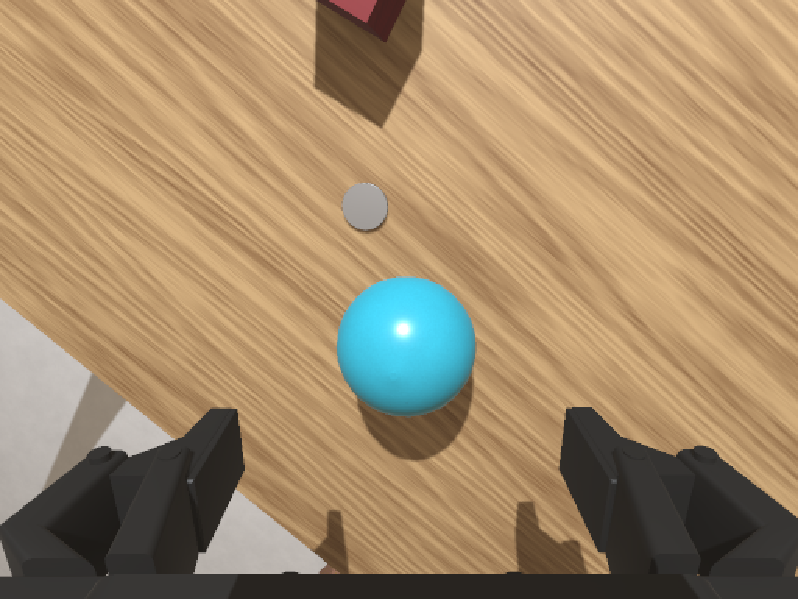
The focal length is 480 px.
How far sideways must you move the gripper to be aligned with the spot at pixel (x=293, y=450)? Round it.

About 2 inches left, I think.

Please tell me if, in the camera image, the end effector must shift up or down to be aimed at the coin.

Should be up.

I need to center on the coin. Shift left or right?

Left.

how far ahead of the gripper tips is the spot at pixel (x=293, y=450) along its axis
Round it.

4 inches ahead.

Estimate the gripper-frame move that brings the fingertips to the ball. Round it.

Should be 0 inches right, 0 inches up and 2 inches forward.

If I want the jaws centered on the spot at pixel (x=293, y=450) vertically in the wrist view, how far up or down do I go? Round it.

3 inches down in the tool frame.

